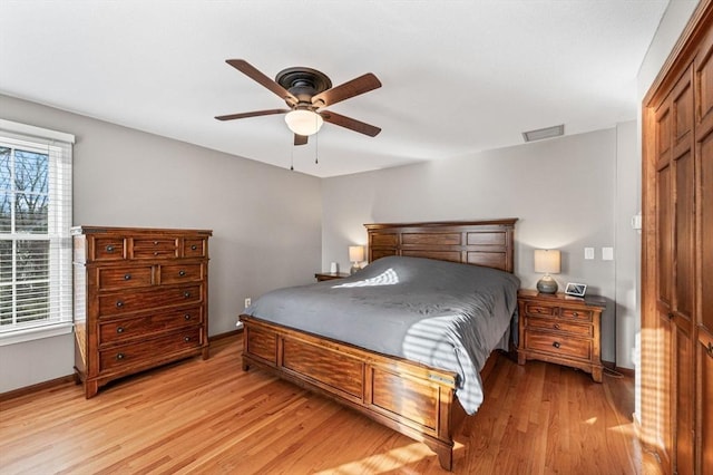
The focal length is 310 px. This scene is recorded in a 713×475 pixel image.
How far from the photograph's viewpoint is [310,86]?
81.8 inches

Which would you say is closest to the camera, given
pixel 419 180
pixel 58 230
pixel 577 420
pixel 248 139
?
pixel 577 420

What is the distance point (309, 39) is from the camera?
1751mm

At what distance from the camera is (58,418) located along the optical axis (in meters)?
2.25

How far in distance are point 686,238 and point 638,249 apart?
2.37 ft

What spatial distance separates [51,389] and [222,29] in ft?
10.6

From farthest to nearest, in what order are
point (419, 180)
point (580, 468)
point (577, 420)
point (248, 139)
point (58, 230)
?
point (419, 180) → point (248, 139) → point (58, 230) → point (577, 420) → point (580, 468)

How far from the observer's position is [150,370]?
120 inches

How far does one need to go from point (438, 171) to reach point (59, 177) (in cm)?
410

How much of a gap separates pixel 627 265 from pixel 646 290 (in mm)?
1414

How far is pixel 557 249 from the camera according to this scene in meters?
3.40

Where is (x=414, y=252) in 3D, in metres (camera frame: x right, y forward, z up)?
(0.82, 4.32, -0.21)

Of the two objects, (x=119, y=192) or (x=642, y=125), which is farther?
(x=119, y=192)

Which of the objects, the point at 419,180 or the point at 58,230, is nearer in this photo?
the point at 58,230

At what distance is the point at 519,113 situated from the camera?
276 cm

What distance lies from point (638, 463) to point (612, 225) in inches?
85.5

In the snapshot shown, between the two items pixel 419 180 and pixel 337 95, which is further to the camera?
pixel 419 180

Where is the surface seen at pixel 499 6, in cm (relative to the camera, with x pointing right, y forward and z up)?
(70, 150, 113)

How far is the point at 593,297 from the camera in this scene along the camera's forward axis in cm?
312

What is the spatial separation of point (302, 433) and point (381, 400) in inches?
22.9

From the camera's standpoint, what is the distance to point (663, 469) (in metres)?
1.65

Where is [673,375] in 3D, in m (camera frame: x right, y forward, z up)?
(1.58, 1.54, -0.69)

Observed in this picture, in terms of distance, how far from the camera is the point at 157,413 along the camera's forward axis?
2.33m
